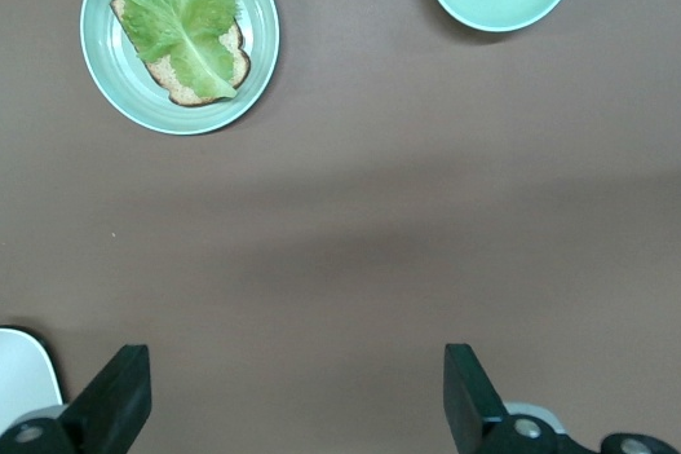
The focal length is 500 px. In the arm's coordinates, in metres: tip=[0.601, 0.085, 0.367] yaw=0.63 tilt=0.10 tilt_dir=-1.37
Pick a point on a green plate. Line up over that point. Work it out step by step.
Green plate: pixel (120, 75)
Where the gripper would land: (334, 161)
Gap right in the image: about -0.218 m
Gap up in the image: about 0.095 m
Image right, in the arm's axes = (cos(yaw), sin(yaw)) = (cos(0.63), sin(0.63)) = (0.808, 0.589)
Image up, in the arm's axes = (-sin(yaw), cos(yaw)) = (-0.589, 0.808)
Move = gap right * image right + gap up * image up = -0.218 * (0.808, 0.589) + 0.095 * (-0.589, 0.808) = (-0.232, -0.052) m
Target = tip + move = (0.601, 0.085) + (-0.232, -0.052) = (0.369, 0.033) m
Length of the move = sqrt((-0.232)^2 + (-0.052)^2) = 0.238 m
Lined up before the move (within 0.02 m)? 0.238 >= 0.02, so no
